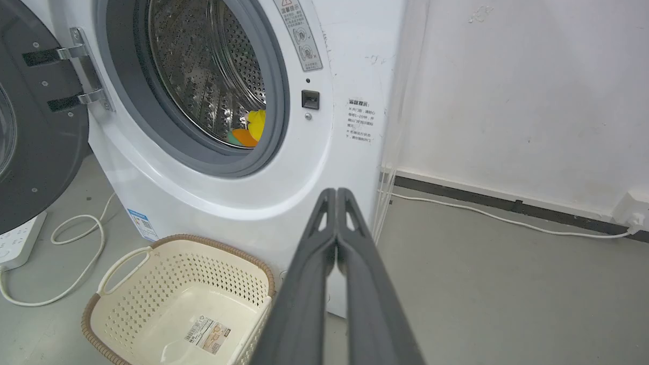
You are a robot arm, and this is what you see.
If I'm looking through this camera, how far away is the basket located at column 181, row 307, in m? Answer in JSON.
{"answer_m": 0.599}
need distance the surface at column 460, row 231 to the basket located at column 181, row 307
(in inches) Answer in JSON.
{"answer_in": 30.4}
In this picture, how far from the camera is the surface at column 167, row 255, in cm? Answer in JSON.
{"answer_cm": 57.7}
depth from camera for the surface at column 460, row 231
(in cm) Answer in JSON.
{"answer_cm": 77.9}
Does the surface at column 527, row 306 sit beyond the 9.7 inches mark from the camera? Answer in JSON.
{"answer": true}
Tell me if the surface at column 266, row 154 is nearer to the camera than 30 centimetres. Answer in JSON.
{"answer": false}
